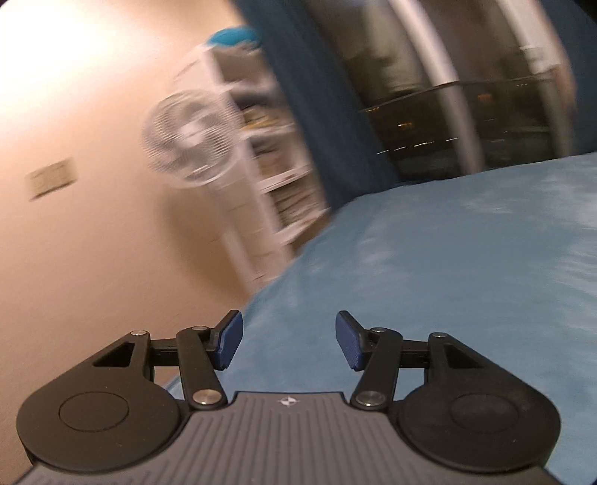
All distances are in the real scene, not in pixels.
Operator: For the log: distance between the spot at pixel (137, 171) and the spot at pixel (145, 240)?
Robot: 26.6cm
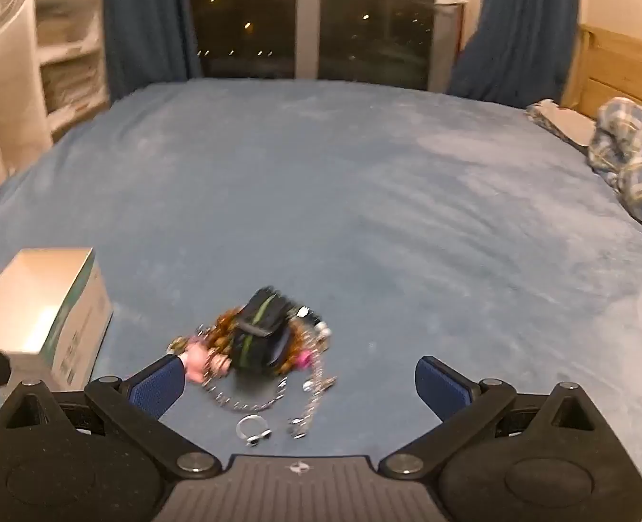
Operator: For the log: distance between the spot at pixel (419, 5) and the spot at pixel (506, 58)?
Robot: 48.4cm
